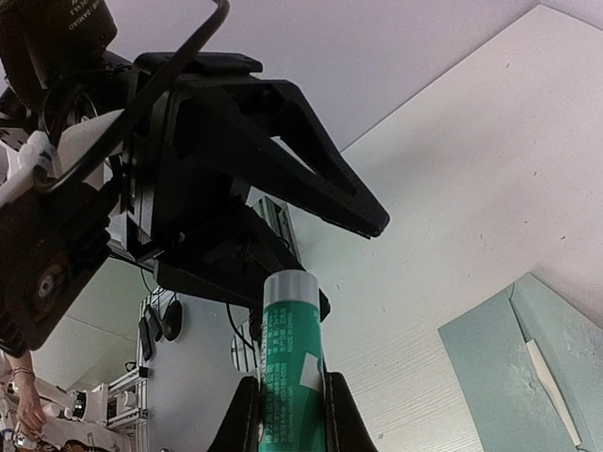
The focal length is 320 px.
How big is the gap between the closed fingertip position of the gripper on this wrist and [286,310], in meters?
0.03

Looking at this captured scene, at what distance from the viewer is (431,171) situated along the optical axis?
1.530 ft

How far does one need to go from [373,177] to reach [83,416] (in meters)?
1.04

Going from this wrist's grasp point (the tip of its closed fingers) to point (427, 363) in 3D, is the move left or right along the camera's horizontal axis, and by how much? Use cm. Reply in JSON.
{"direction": "right", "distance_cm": 16.0}

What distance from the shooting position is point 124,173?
127 millimetres

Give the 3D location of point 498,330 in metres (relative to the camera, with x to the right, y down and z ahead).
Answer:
(0.229, 0.116, 0.302)

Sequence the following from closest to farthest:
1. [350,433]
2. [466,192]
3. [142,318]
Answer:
[350,433] → [466,192] → [142,318]

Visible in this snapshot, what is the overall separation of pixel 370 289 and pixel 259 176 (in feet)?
1.25

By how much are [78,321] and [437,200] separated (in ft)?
5.97

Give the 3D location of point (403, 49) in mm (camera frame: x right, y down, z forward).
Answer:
(194, -317, 499)

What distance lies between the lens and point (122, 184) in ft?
0.42

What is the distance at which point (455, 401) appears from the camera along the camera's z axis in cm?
29.8

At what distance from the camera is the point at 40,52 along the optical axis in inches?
4.13

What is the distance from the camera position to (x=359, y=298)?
45.6 centimetres

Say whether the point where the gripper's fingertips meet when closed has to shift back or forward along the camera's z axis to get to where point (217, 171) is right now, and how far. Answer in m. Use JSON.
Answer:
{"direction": "forward", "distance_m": 0.053}

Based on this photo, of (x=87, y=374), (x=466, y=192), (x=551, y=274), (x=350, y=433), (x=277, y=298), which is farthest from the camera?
(x=87, y=374)

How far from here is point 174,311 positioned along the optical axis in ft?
2.45

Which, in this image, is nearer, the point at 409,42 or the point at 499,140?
the point at 499,140

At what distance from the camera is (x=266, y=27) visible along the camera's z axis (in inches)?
17.38

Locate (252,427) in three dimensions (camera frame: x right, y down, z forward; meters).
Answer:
(-0.011, 0.052, 0.073)

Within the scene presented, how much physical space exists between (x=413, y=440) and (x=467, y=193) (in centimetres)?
33.0

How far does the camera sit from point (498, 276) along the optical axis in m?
0.33

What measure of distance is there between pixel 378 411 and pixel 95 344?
1.81 m

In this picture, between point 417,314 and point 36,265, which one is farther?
point 417,314

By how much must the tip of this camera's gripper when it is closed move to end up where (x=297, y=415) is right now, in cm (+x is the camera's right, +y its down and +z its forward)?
(0.1, -0.1, -1.5)

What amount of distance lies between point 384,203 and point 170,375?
0.61m

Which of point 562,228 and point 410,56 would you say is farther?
point 410,56
